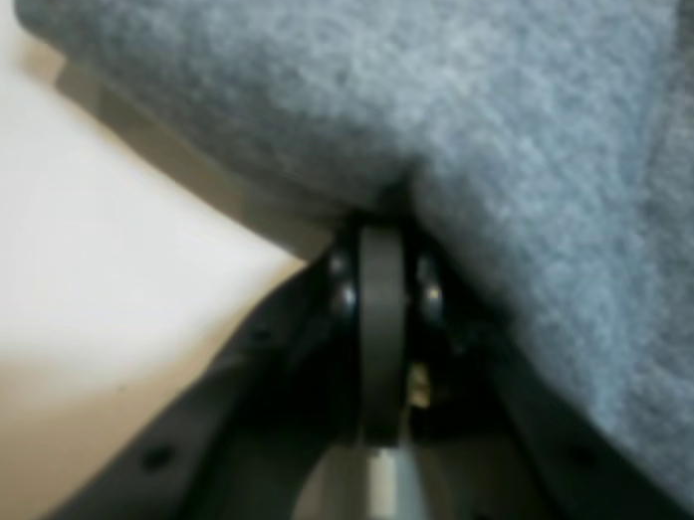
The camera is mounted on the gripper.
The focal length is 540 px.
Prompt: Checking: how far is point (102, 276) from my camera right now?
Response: 120 millimetres

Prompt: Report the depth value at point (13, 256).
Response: 118 millimetres

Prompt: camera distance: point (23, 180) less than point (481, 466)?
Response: Nope

